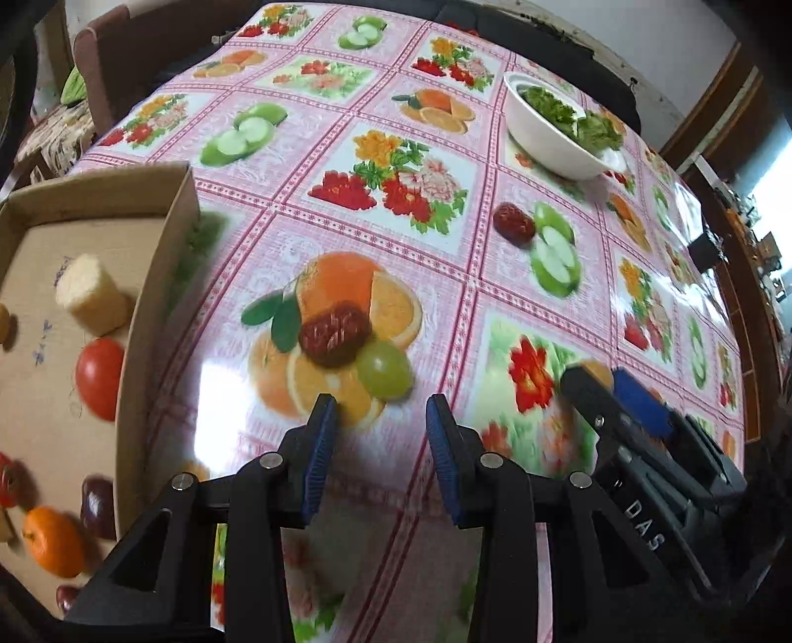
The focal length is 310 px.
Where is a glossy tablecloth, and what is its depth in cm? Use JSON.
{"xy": [446, 278], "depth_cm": 16.4}
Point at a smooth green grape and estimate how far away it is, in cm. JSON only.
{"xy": [386, 371], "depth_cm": 12.2}
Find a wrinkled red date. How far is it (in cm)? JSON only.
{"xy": [333, 333], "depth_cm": 12.3}
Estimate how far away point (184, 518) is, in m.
0.051
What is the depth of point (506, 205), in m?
0.175
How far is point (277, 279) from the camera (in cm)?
14.5
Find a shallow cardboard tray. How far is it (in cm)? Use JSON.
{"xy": [149, 306], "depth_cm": 9.9}
